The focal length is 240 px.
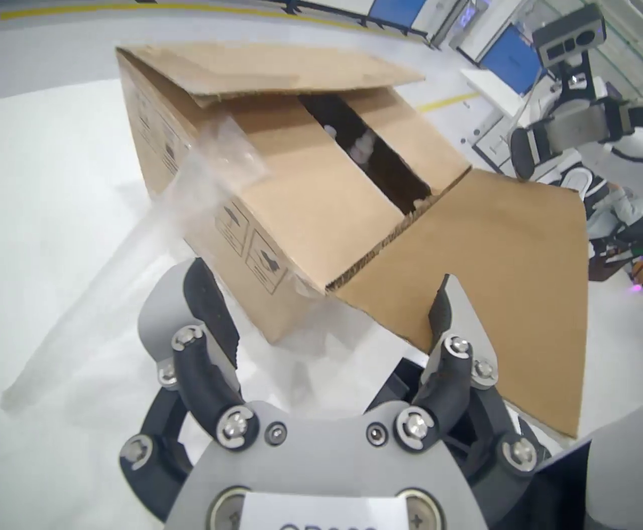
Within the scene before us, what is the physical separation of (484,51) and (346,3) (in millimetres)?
4266

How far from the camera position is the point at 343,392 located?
274 mm

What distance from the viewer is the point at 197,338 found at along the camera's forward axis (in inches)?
3.17

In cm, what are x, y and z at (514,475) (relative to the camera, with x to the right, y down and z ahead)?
(6.1, 6.9, 7.1)

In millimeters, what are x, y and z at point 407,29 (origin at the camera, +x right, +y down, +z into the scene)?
(1373, -4097, 3897)

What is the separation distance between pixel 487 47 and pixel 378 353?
7.592 m

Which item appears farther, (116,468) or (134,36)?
(134,36)

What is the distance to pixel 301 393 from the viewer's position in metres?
0.257

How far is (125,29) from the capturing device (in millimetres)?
1277

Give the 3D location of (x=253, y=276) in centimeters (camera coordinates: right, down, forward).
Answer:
(-6.2, 0.9, 20.3)

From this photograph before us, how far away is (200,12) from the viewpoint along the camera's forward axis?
66.09 inches

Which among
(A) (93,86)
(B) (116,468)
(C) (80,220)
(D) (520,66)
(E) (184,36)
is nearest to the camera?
(B) (116,468)

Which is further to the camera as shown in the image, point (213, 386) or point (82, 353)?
point (82, 353)

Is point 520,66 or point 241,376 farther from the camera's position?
point 520,66

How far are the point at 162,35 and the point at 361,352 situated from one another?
2202 mm

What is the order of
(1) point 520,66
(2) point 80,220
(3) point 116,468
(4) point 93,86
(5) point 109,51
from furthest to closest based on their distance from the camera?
1. (1) point 520,66
2. (5) point 109,51
3. (4) point 93,86
4. (2) point 80,220
5. (3) point 116,468

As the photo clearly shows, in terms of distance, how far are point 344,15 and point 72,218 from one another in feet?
13.477

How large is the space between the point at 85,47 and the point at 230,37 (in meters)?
0.976

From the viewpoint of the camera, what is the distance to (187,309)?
85 millimetres

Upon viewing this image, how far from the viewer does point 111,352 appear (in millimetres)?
209

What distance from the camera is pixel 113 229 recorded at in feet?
0.839

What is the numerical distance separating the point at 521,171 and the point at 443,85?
13.864 feet

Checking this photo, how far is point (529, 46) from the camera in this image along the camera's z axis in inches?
177.09
